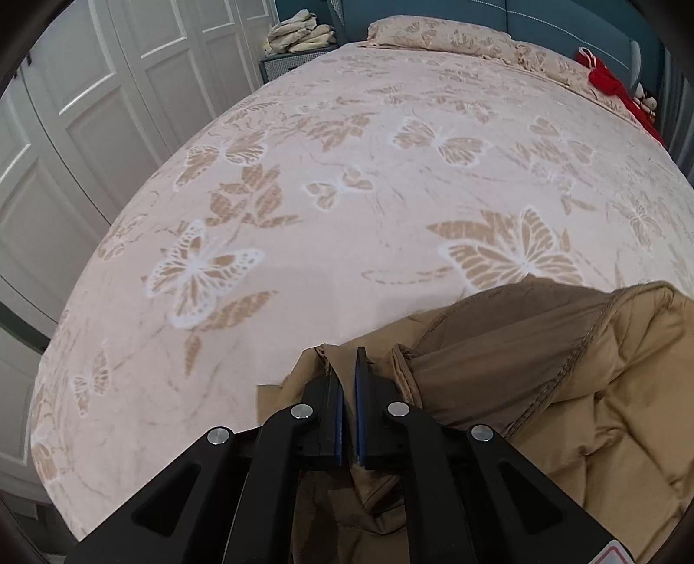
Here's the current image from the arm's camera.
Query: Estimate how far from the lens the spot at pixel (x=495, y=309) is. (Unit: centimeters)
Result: The spot at pixel (x=495, y=309) sits about 13.9 centimeters away.
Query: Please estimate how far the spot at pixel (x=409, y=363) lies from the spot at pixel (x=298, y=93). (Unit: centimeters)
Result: That's roughly 53.1 centimeters.
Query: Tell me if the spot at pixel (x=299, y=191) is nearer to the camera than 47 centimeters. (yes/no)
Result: yes
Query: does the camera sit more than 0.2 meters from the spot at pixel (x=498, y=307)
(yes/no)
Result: no
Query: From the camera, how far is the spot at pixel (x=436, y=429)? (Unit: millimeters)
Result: Roughly 68 millimeters from the viewpoint.
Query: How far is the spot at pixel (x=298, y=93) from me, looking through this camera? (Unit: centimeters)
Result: The camera is 41.9 centimeters from the spot at pixel (x=298, y=93).
